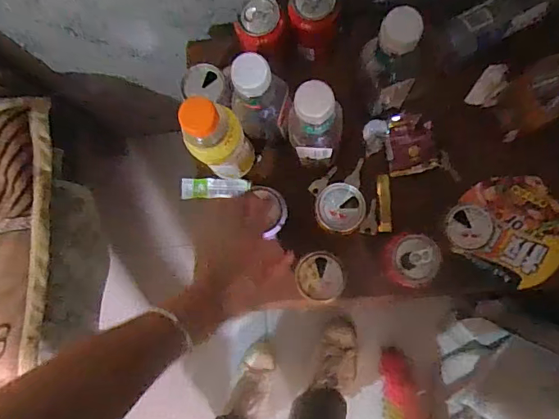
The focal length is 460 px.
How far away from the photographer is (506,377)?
2.625ft

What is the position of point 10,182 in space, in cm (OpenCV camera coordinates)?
(-42.5, -4.3, 72.2)

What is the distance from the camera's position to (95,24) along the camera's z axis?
715mm

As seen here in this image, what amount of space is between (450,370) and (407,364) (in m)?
0.102

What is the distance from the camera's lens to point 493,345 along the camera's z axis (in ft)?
3.258

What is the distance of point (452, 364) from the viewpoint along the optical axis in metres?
1.072

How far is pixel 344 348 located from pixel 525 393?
0.438 meters

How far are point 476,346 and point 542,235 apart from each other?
0.508 m

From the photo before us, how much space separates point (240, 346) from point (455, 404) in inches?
20.26

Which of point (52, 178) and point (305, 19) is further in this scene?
point (52, 178)

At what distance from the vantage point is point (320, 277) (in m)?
0.549

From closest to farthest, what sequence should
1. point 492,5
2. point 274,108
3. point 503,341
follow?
point 274,108 < point 492,5 < point 503,341

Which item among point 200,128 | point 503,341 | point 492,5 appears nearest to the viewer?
point 200,128

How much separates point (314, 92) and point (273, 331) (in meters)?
0.806

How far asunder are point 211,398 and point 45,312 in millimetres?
820

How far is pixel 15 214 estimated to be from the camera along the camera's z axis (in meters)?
0.719

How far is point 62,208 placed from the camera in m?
0.772

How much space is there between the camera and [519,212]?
0.623m

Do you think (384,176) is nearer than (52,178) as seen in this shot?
Yes

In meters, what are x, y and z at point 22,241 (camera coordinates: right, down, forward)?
(-0.408, 0.050, 0.727)

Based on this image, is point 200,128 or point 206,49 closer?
point 200,128

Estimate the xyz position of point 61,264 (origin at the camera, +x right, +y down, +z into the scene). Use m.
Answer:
(-0.365, 0.092, 0.765)

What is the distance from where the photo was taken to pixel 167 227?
1322mm
